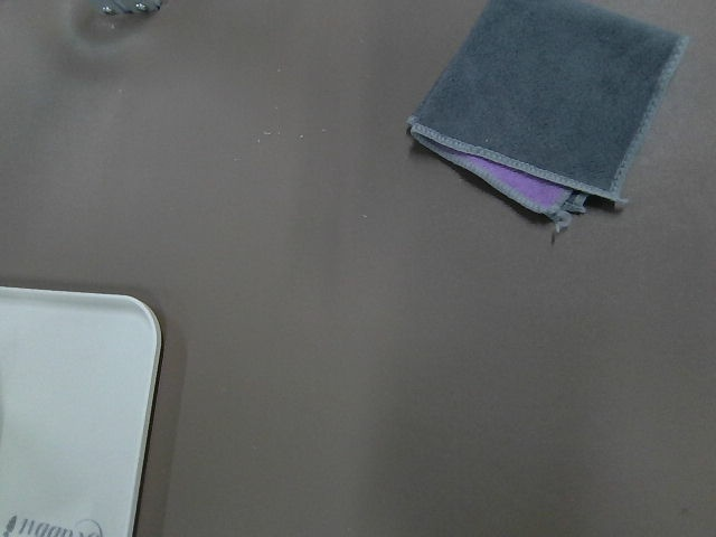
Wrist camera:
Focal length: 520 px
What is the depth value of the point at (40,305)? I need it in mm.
410 mm
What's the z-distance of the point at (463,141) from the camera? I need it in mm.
326 mm
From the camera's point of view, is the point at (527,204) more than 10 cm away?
yes
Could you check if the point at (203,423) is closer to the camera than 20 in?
yes
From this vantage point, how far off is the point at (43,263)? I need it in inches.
16.5 in
